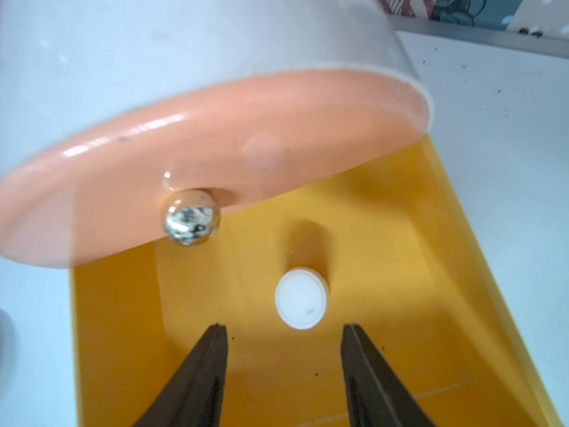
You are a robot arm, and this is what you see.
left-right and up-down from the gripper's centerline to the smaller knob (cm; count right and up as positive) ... (-3.5, 3.5)
